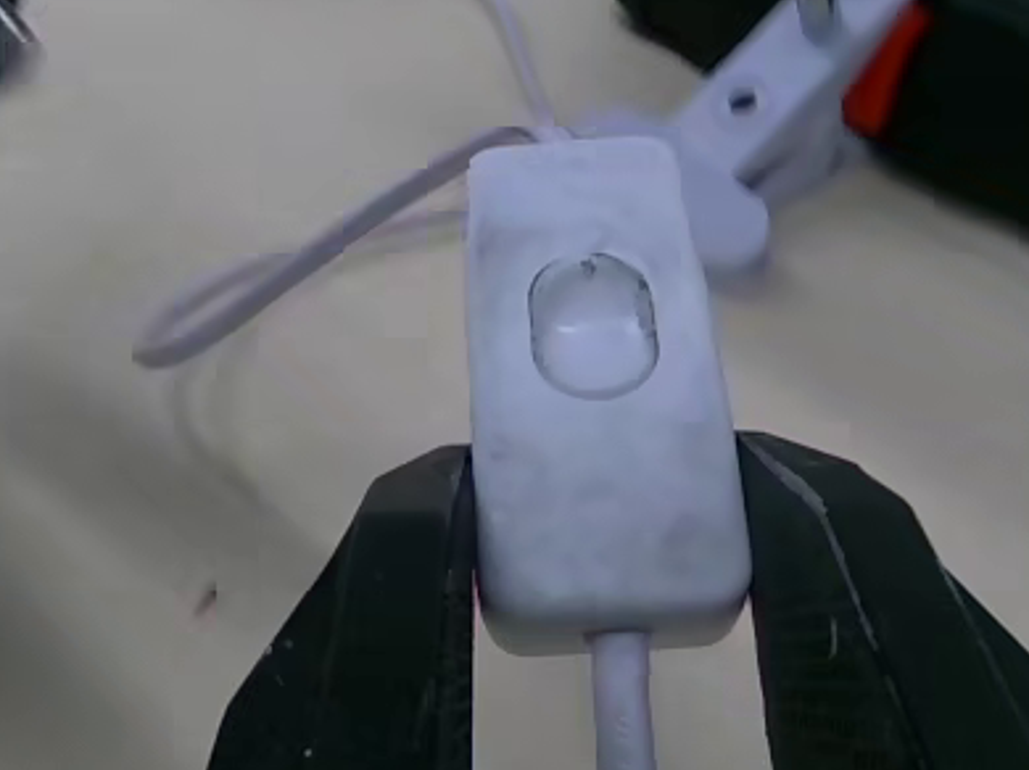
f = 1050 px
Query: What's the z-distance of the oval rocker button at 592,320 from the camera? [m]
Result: 0.100 m
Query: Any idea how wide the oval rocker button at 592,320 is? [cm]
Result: 1.2 cm
